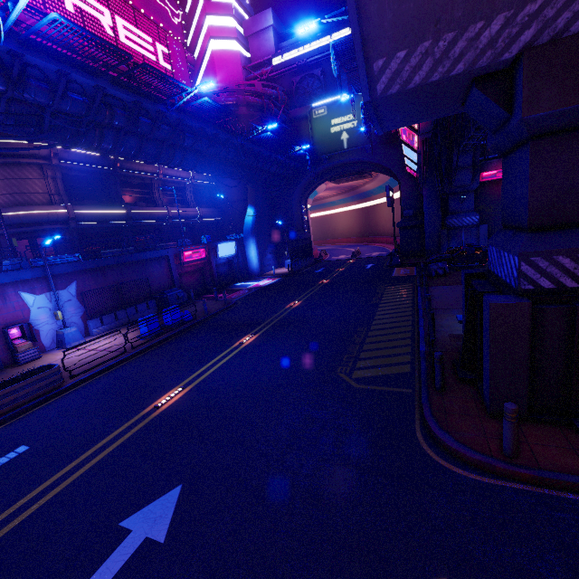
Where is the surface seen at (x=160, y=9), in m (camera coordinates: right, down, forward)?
(-13.55, -29.44, 30.44)

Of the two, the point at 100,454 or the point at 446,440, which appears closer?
the point at 446,440

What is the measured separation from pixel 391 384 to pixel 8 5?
54.0ft

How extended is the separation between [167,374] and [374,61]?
39.2 feet

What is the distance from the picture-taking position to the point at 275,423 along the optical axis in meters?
7.72

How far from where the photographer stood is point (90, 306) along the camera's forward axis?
1820 centimetres

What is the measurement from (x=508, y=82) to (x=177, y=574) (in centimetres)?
1094

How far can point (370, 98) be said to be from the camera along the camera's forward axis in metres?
6.57

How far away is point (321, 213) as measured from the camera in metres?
75.9

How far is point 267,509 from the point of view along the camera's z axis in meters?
5.35

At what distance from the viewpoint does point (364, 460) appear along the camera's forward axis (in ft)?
20.2

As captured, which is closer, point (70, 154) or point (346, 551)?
point (346, 551)

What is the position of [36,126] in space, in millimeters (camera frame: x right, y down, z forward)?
(-10768, -6954, 12328)

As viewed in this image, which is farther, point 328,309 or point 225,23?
point 225,23

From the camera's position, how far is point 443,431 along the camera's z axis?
637cm

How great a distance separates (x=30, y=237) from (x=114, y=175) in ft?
28.9

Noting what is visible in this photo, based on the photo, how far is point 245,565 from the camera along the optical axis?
448 centimetres

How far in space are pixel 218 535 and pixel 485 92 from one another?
10.2m

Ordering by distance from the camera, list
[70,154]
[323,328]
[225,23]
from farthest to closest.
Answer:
[225,23], [70,154], [323,328]

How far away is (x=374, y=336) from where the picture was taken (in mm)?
12602

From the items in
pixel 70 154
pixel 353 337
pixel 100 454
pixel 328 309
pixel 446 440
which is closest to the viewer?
pixel 446 440

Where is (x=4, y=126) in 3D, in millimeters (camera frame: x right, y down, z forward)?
(-11172, -6412, 11367)

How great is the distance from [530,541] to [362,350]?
722 cm
